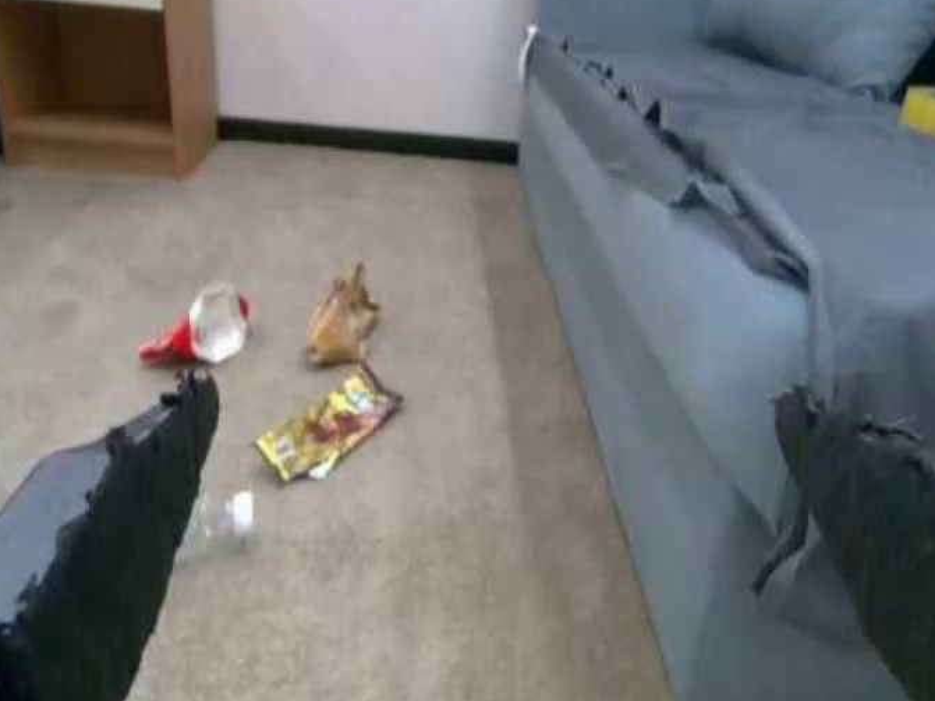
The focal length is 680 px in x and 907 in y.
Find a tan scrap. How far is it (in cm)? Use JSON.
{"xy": [342, 319], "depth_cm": 101.9}
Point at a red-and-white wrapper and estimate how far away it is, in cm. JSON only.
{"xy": [195, 325], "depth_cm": 94.1}
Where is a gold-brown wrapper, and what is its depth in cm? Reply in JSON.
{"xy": [326, 425], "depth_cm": 85.2}
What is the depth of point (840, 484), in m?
0.108
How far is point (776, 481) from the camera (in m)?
0.453
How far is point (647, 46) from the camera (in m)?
1.338
